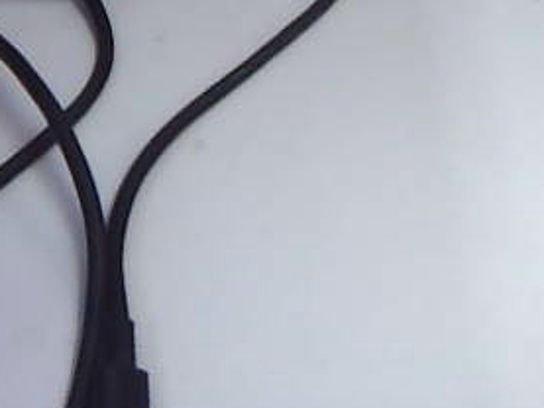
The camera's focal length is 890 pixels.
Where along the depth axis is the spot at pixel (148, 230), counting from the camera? 8.2 inches
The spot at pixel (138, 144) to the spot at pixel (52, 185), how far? 0.9 inches
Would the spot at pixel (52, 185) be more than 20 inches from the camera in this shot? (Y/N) N
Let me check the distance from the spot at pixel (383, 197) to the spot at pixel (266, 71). 2.0 inches
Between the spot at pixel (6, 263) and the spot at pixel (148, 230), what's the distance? 1.2 inches
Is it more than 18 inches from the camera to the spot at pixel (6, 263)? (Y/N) N
